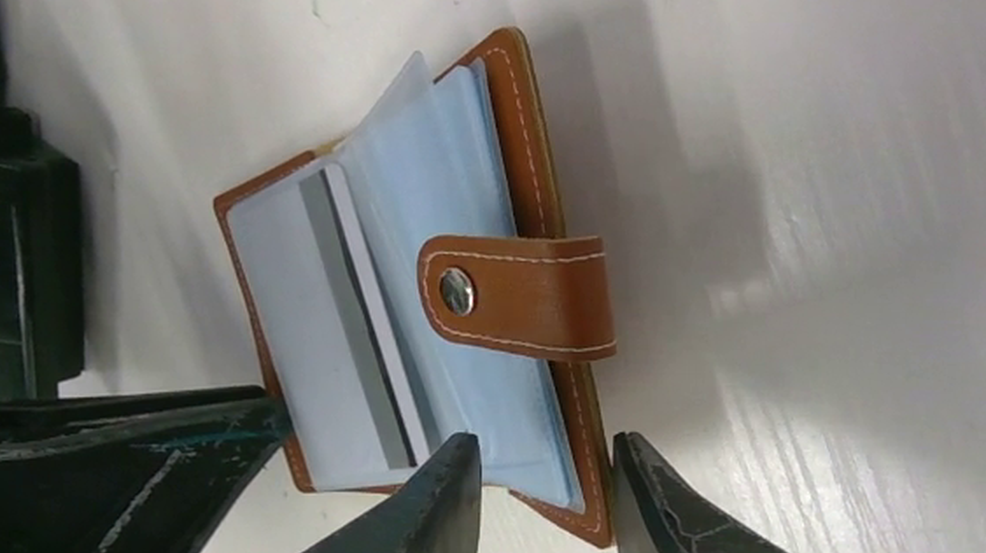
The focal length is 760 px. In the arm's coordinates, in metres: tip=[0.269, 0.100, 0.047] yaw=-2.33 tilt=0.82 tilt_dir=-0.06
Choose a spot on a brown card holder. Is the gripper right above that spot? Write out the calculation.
Brown card holder: at (542, 310)
Going straight down, the gripper lands at: (573, 429)
Error right in the image ≈ 0.001 m
Error up in the image ≈ 0.028 m
Image right, in the arm's axes = (cos(yaw), sin(yaw)) = (cos(-2.33), sin(-2.33)) = (-0.688, -0.725)
Image up, in the arm's axes = (-sin(yaw), cos(yaw)) = (0.725, -0.688)
Move = error right × image right + error up × image up = 0.001 × (-0.688, -0.725) + 0.028 × (0.725, -0.688) = (0.020, -0.020) m
New position = tip + move = (0.269, 0.100) + (0.020, -0.020) = (0.289, 0.080) m
Length of the move = √(0.020² + (-0.020)²) = 0.028 m
Lined up (within 0.02 m)? 0.028 ≥ 0.02, so no
